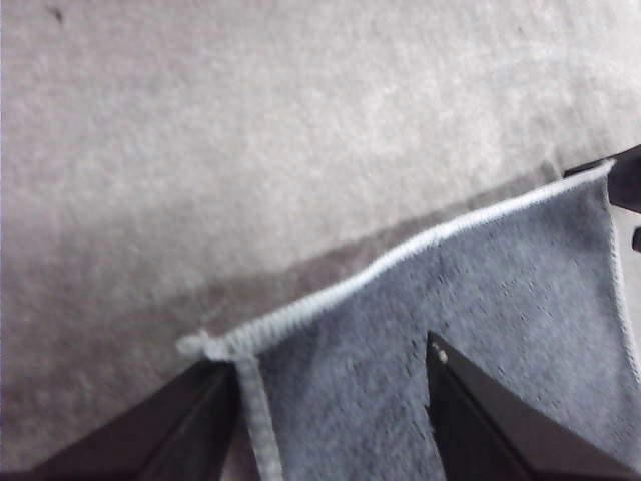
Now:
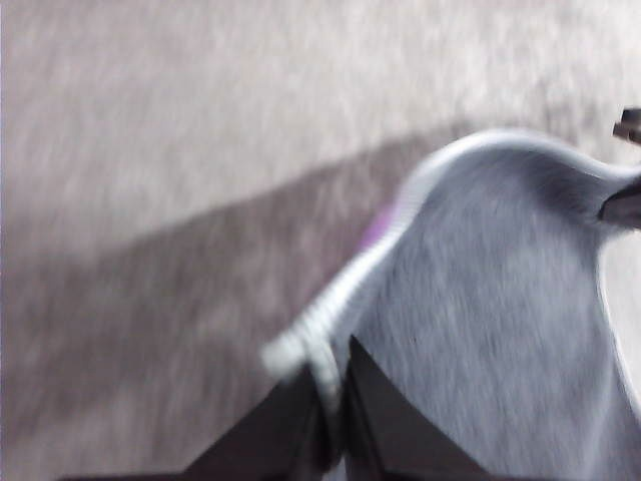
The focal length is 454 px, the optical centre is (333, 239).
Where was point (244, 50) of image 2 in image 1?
[271, 154]
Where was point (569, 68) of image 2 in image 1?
[586, 131]
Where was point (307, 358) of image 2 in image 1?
on the gripper
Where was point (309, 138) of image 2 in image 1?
[331, 227]
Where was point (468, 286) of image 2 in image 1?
[490, 358]
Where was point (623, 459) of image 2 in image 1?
out of view
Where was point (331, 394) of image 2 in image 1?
on the gripper
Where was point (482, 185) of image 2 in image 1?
[501, 256]
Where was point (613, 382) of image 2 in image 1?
out of view
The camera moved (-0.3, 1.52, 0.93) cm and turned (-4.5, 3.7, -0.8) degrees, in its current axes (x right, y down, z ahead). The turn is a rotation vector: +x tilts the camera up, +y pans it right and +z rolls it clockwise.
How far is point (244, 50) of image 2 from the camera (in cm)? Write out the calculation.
In image 1: (271, 154)
Lens distortion: small
With the camera's turn undone = (271, 154) rotated by (4.5, -3.7, 0.8) degrees = (241, 114)
Shift in y = 114 − 50 = 64 px
Pixels from centre = 114 − 239 = -125 px
Depth = (focal length × move down − pixels from centre × move ahead) ÷ shift = (454 × 1.52 − (-125) × 0.93) ÷ 64 = (690.08 − (-116.25)) ÷ 64 = 806.33 ÷ 64 = 12.6 cm
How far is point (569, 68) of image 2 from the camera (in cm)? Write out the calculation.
In image 1: (586, 131)
Lens distortion: small
With the camera's turn undone = (586, 131) rotated by (4.5, -3.7, 0.8) degrees = (555, 100)
Shift in y = 100 − 68 = 32 px
Pixels from centre = 100 − 239 = -139 px
Depth = (focal length × move down − pixels from centre × move ahead) ÷ shift = (454 × 1.52 − (-139) × 0.93) ÷ 32 = (690.08 − (-129.27)) ÷ 32 = 819.35 ÷ 32 = 25.6 cm
